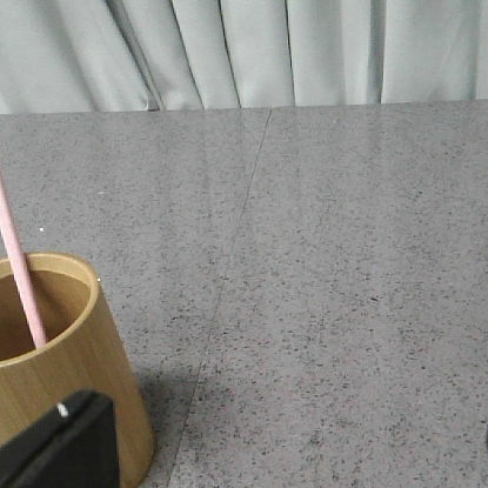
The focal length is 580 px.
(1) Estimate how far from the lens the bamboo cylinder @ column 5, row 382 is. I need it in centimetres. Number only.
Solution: 25.2
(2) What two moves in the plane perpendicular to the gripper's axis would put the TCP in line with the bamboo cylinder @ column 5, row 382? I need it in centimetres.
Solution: left 12.6; down 6.4
